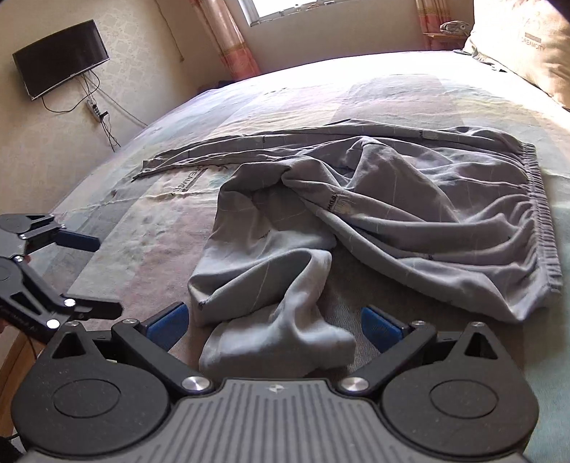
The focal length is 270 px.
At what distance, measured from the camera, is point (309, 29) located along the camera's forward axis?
194.2 cm

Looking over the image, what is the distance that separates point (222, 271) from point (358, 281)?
110 mm

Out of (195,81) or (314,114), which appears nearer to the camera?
(314,114)

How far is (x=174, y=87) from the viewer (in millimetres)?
2173

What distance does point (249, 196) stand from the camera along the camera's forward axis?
1.045 ft

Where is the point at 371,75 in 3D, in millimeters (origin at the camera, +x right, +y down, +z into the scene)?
(273, -494, 714)

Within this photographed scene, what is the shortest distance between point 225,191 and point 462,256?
0.261 metres

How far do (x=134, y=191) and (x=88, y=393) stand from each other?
602mm

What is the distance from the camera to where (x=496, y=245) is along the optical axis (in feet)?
0.558

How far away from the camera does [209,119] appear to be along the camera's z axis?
81.7 centimetres

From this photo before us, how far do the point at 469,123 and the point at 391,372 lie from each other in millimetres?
447

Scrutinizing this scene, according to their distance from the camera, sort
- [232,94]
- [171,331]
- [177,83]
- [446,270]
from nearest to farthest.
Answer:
[171,331]
[446,270]
[232,94]
[177,83]

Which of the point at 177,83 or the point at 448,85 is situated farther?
the point at 177,83

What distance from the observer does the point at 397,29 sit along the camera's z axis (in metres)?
1.658

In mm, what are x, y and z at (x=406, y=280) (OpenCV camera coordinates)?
(86, 34, 174)

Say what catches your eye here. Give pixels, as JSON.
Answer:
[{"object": "elastic waistband", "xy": [542, 226]}]

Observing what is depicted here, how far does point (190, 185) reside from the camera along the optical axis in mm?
460

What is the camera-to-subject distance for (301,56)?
7.031 ft
